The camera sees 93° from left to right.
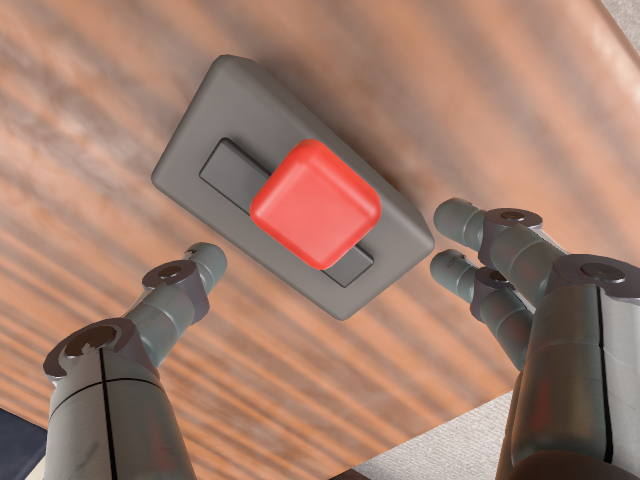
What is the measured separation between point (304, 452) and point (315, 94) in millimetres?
417

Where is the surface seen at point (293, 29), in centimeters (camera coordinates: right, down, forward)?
(-1.6, -12.5, 17.8)

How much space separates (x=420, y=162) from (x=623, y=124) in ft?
0.391

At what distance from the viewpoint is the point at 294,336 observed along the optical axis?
0.967 ft

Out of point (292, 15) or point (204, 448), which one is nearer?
point (292, 15)

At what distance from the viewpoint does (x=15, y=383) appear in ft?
1.267

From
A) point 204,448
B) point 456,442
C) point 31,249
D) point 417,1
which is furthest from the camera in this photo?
point 456,442

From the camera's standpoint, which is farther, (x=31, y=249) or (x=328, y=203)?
(x=31, y=249)

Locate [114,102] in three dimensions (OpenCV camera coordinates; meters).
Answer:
(-0.143, -0.095, 0.209)

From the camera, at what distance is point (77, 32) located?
0.627 ft

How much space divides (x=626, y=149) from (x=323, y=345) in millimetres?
270

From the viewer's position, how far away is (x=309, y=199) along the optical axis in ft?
0.374

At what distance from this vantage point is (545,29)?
0.166 metres

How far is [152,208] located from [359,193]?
0.200 metres

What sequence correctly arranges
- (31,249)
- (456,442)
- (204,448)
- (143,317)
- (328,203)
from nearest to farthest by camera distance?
1. (143,317)
2. (328,203)
3. (31,249)
4. (204,448)
5. (456,442)

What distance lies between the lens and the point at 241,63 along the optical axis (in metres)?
0.150

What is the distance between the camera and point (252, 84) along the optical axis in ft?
0.488

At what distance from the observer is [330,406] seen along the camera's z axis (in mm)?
339

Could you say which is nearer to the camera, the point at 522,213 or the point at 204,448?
the point at 522,213

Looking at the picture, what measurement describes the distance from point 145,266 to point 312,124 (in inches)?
8.19

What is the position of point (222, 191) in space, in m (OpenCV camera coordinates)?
(-0.054, -0.027, 0.166)

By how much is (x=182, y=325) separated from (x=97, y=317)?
0.952 feet

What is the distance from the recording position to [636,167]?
19.3 centimetres
